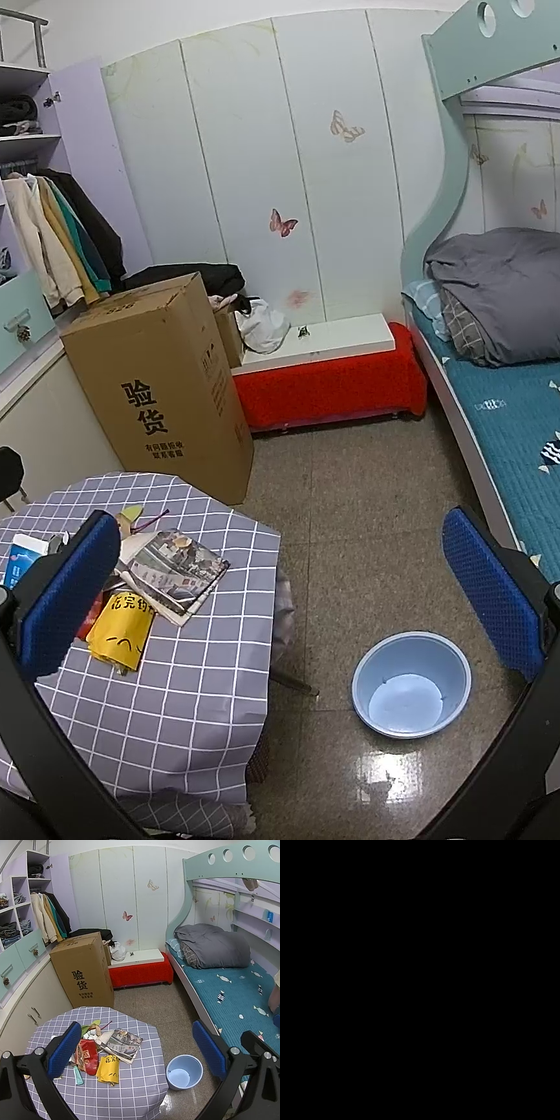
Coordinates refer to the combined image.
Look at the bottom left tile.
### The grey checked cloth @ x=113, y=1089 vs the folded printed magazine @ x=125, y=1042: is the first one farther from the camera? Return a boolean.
False

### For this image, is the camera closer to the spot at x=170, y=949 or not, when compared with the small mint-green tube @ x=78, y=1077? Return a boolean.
False

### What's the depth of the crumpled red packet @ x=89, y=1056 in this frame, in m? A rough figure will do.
Roughly 0.36 m.

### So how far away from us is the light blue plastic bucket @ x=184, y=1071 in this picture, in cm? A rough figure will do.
Estimated at 87 cm.

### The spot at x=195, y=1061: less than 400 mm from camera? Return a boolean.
False

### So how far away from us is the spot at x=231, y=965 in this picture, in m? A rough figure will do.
I'd estimate 1.26 m.

